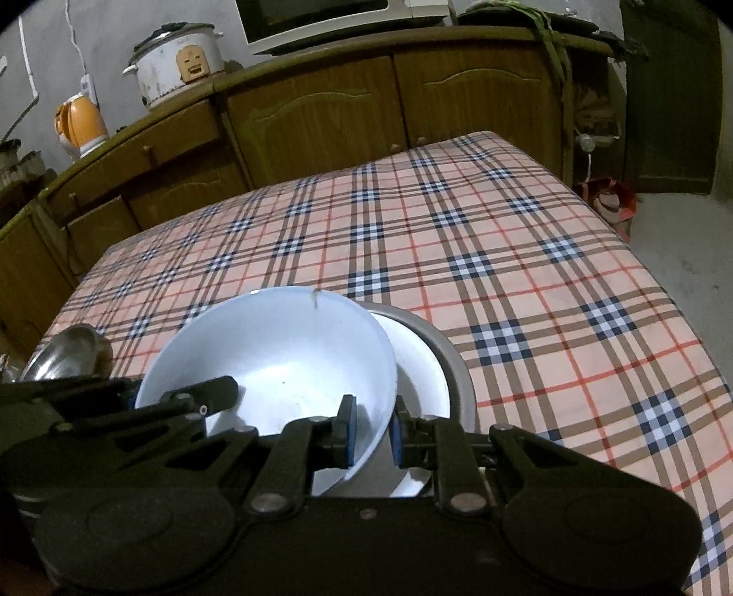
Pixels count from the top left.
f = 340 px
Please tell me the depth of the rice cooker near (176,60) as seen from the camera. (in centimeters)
58.9 cm
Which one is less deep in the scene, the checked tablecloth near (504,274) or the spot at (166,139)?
The checked tablecloth near (504,274)
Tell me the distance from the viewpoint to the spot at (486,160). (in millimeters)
483 mm
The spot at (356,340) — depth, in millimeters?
161 mm
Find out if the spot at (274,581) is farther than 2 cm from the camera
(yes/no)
Yes
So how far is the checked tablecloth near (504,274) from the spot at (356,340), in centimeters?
19.3 cm
